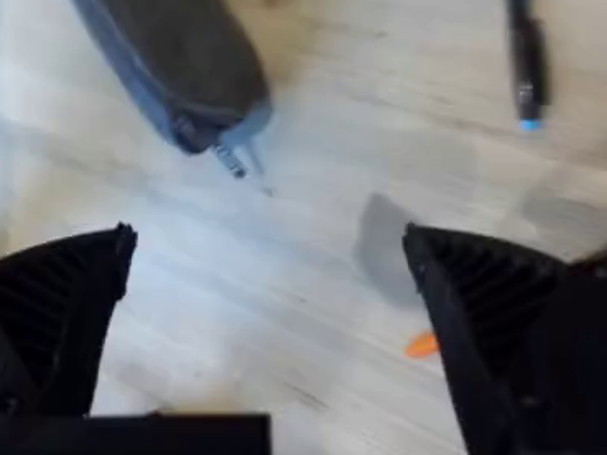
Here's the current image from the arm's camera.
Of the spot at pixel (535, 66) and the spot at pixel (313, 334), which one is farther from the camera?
the spot at pixel (313, 334)
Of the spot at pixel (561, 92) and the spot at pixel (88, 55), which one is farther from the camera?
the spot at pixel (88, 55)
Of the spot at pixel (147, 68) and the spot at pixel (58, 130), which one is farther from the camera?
the spot at pixel (58, 130)
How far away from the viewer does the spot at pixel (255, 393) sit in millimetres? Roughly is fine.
about 436 mm
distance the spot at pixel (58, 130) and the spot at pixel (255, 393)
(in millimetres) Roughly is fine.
about 263 mm
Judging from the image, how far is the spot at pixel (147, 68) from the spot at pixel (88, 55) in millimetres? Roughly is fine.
about 140 mm
